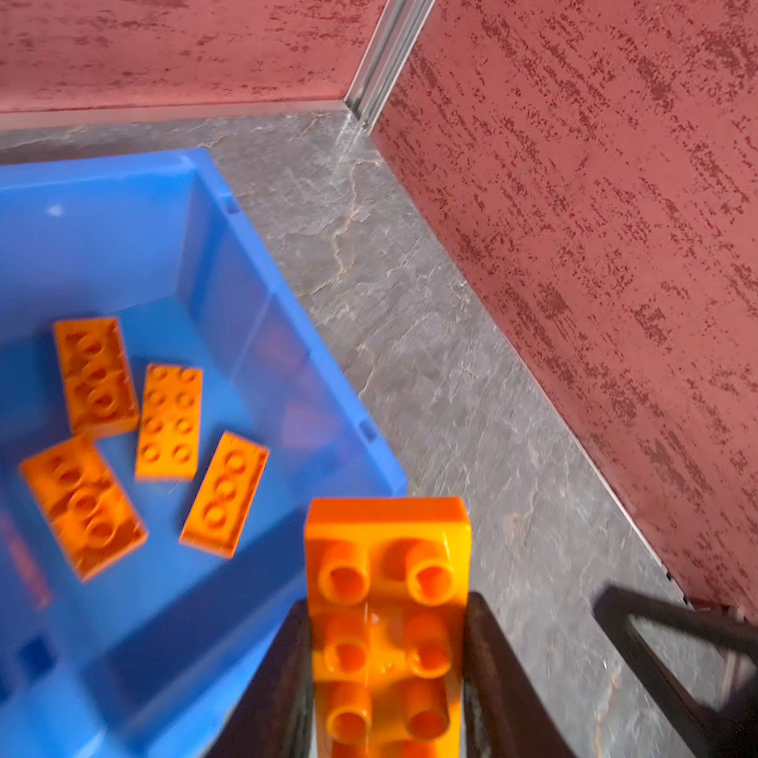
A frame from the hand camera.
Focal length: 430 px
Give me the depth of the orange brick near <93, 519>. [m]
0.218 metres from the camera.
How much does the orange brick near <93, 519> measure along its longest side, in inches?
Around 2.6 inches long.
